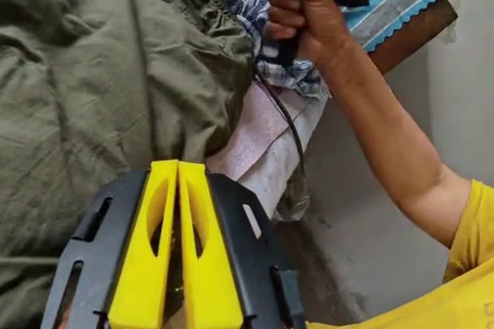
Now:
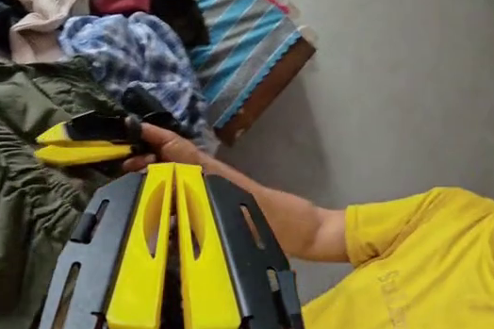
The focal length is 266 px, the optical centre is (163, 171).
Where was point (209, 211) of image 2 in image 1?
moved
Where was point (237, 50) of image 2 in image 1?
out of view
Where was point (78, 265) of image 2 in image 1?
on the gripper
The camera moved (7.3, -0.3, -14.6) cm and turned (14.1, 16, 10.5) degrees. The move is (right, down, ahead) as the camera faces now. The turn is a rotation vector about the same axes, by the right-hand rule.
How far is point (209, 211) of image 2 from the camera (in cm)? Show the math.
Same point in image 1: it moved, so can't triangulate
Depth by eye ≈ 9.8 cm
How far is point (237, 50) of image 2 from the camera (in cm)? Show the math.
Same point in image 1: out of view, so can't triangulate
Depth by eye ≈ 107.0 cm
